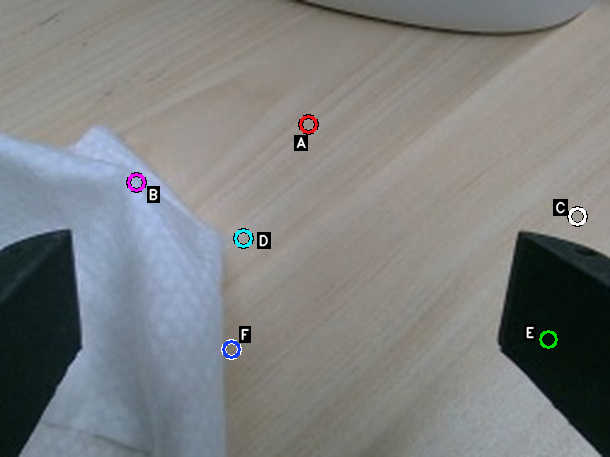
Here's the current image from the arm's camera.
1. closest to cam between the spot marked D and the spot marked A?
the spot marked D
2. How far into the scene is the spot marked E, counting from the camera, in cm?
9.1 cm
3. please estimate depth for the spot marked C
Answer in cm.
18.3 cm
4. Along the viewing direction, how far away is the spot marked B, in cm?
13.7 cm
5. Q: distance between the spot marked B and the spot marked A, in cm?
8.0 cm
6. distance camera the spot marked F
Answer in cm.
15.2 cm
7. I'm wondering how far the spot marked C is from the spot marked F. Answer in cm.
12.1 cm
